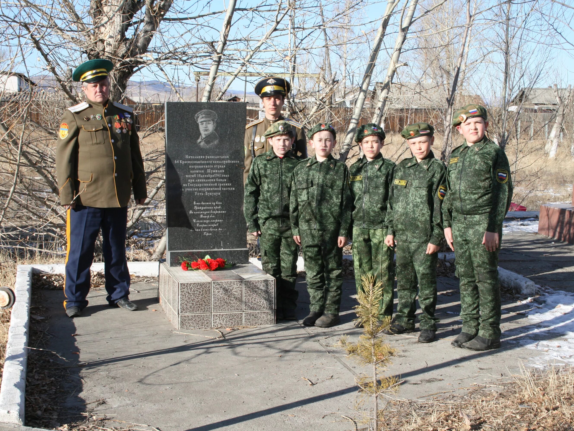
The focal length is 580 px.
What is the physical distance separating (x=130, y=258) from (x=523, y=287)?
5.02m

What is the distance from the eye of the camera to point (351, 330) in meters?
4.79

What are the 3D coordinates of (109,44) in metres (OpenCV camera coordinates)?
(-2.17, -2.09, 7.12)

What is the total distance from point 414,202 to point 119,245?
270cm

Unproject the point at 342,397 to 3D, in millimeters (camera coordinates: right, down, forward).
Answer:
(332, 1087, 3454)

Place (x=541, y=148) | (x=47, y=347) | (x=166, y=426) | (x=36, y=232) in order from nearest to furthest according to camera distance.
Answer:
(x=166, y=426) < (x=47, y=347) < (x=36, y=232) < (x=541, y=148)

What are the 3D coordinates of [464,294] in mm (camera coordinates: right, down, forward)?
(1420, 626, 4592)

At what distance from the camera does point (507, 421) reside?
10.1 ft

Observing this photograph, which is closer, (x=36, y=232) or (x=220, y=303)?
(x=220, y=303)

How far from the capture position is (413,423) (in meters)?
2.97

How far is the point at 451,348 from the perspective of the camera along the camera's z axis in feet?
14.5

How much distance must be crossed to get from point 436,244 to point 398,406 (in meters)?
1.67

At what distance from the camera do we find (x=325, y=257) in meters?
4.98

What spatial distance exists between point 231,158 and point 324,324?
1791mm

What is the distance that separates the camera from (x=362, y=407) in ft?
10.7

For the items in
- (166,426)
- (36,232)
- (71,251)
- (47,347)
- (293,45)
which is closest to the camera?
(166,426)

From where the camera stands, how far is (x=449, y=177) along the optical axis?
14.9 feet

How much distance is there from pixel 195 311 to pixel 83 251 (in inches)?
47.0

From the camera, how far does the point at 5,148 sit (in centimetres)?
693

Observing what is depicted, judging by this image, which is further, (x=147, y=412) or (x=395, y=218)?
(x=395, y=218)

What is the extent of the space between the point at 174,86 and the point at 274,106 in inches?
74.6

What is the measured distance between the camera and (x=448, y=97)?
926cm

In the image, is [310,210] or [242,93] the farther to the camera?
[242,93]
